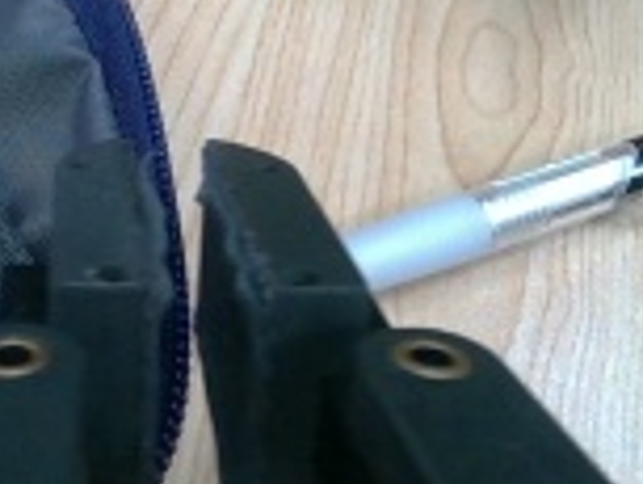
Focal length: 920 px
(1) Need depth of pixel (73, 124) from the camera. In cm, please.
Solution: 12.8 cm
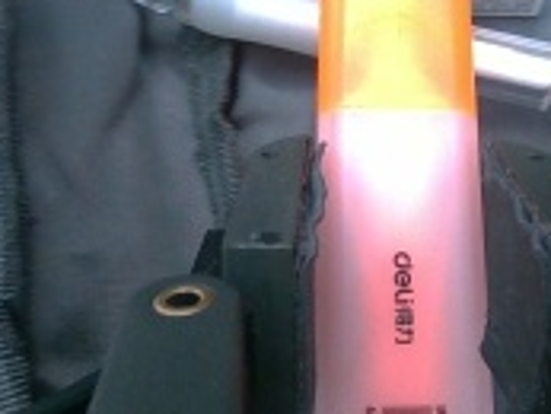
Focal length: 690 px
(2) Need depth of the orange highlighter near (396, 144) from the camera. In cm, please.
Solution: 9.0 cm
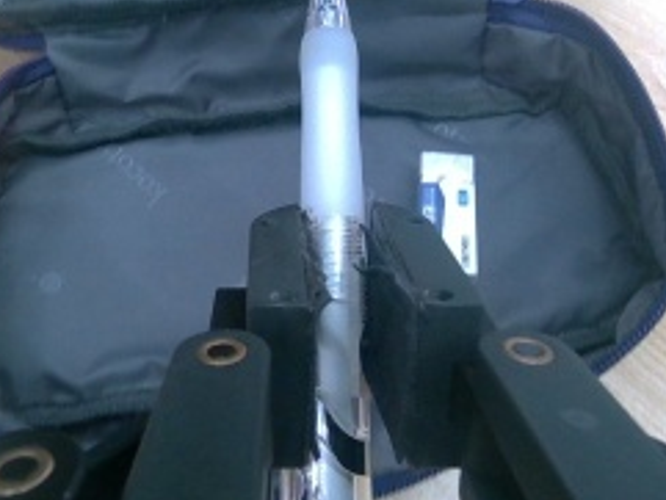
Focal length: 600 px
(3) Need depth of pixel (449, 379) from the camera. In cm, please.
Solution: 7.7 cm
